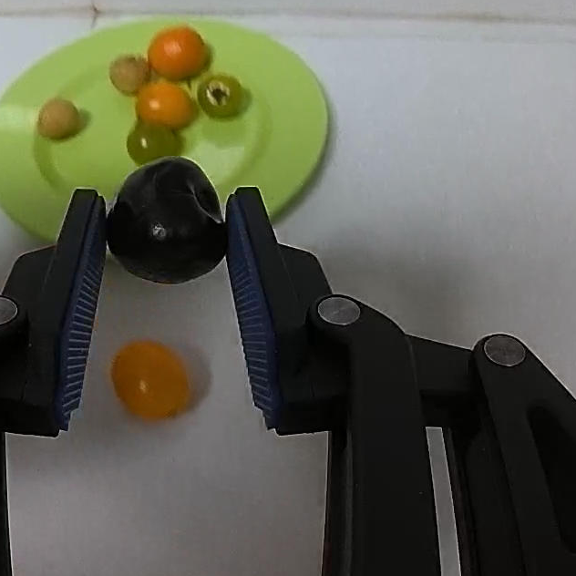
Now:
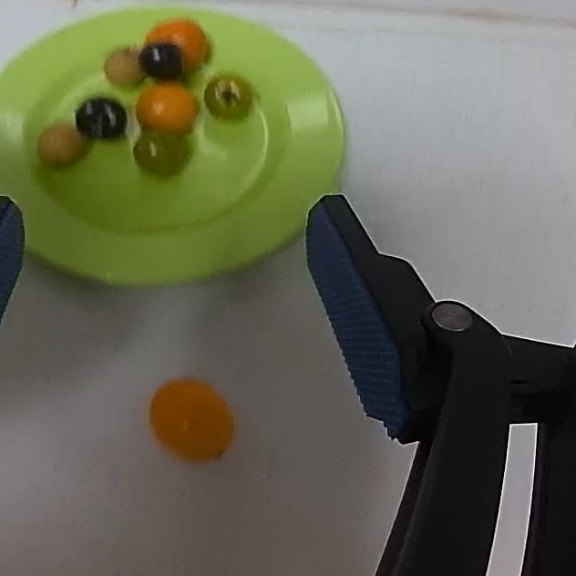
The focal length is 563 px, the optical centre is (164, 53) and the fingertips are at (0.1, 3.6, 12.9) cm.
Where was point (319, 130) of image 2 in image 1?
[303, 125]
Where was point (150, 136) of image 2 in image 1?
[142, 130]
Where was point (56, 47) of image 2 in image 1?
[67, 58]
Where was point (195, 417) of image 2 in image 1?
[152, 378]
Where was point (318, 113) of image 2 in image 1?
[304, 110]
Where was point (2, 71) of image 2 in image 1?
[16, 80]
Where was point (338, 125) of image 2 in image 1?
[323, 121]
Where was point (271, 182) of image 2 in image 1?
[252, 171]
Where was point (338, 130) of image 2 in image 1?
[322, 126]
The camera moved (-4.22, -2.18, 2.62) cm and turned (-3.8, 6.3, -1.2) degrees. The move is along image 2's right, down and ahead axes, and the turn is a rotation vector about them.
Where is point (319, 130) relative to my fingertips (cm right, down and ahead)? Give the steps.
Same point in image 1: (303, 125)
Lens distortion: small
With the camera's turn undone = (303, 125) rotated by (3.8, -6.3, 1.2) degrees = (237, 88)
Disparity in x = 237 - 319 = -82 px
Pixels from centre = 237 - 164 = 73 px
Depth = (focal length × move right - pixels from centre × move ahead) / disparity = (563 × (-4.22) - 73 × 2.62) / (-82) = (-2375.86 - 191.26) / (-82) = -2567.12 / (-82) = 31.3 cm
Right of the camera ≈ 8.9 cm
Down from the camera ≈ 4.5 cm
From the fingertips = (right, down, depth) - fingertips = (8.9, 4.5, 31.3) - (0.1, 3.6, 12.9) = (8.8, 0.9, 18.4) cm
Between the fingers? no
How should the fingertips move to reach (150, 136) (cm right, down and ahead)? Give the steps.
Same point in image 1: (142, 130)
Lens distortion: small
With the camera's turn undone = (142, 130) rotated by (3.8, -6.3, 1.2) degrees = (79, 92)
Disparity in x = 79 - 150 = -71 px
Pixels from centre = 79 - 164 = -85 px
Depth = (focal length × move right - pixels from centre × move ahead) / disparity = (563 × (-4.22) - (-85) × 2.62) / (-71) = (-2375.86 - (-222.7)) / (-71) = -2153.16 / (-71) = 30.3 cm
Right of the camera = (x - centre x) × depth / focal length = (150 - 164) × 30.3 / 563 = -0.8 cm
Down from the camera = (y - centre y) × depth / focal length = (136 - 53) × 30.3 / 563 = 4.5 cm
From the fingertips = (right, down, depth) - fingertips = (-0.8, 4.5, 30.3) - (0.1, 3.6, 12.9) = (-0.9, 0.9, 17.4) cm
Between the fingers? no
